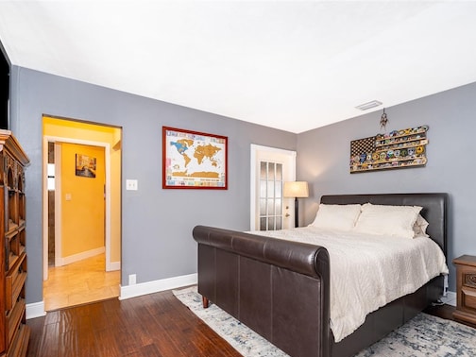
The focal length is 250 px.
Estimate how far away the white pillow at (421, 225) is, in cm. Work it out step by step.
Opposite edges: (420, 214), (418, 236)
Real size ≈ 24.7 cm
Size in the image = √((420 - 418)² + (236 - 214)²) = 22 px
Distance from the camera = focal length × real size / size in the image = 250 × 24.7 / 22 = 280.7 cm
